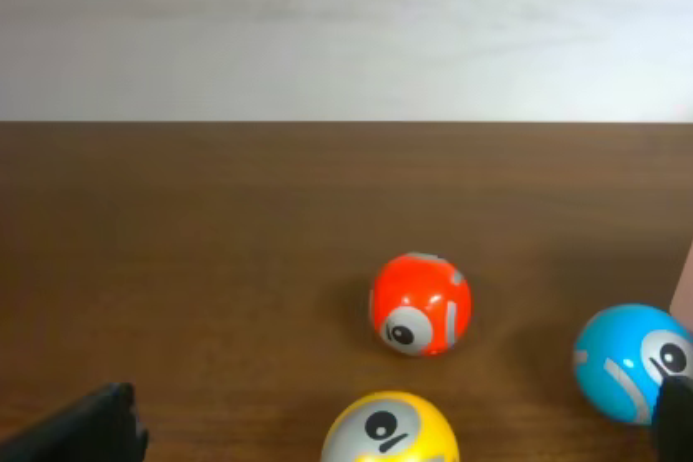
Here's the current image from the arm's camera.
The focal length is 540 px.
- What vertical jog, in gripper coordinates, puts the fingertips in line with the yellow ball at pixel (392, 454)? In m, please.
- Move the gripper 0.097 m down.
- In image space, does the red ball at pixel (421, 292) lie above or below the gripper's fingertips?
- The red ball at pixel (421, 292) appears above the gripper's fingertips in the photo.
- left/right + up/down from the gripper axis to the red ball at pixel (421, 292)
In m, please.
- Move the gripper 0.010 m right and 0.091 m down.
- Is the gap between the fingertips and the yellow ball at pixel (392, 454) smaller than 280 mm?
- Yep.
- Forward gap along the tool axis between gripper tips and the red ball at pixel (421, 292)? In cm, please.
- Close to 17.3 cm.
